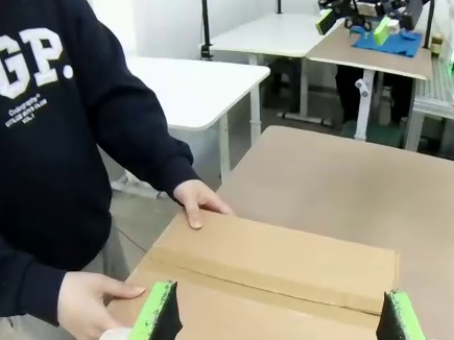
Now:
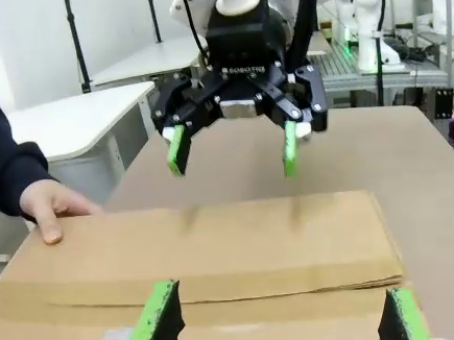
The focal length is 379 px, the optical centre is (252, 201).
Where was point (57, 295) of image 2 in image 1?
[199, 265]
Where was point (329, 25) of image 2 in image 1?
[439, 42]
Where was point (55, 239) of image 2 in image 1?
[198, 227]
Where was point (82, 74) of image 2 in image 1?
[204, 37]
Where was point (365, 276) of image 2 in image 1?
[372, 307]
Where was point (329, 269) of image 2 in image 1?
[353, 295]
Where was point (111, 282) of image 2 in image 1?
[233, 266]
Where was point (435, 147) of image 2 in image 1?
out of view
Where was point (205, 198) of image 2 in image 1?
[294, 206]
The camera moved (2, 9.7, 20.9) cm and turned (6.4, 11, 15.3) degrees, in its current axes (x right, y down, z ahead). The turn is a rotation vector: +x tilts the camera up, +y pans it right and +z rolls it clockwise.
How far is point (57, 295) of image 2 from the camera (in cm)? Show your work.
In image 1: (199, 265)
Lens distortion: too large to triangulate
Depth by eye ≈ 26.7 cm
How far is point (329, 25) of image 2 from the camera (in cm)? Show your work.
In image 1: (439, 42)
Lens distortion: too large to triangulate
Depth by eye ≈ 218.8 cm
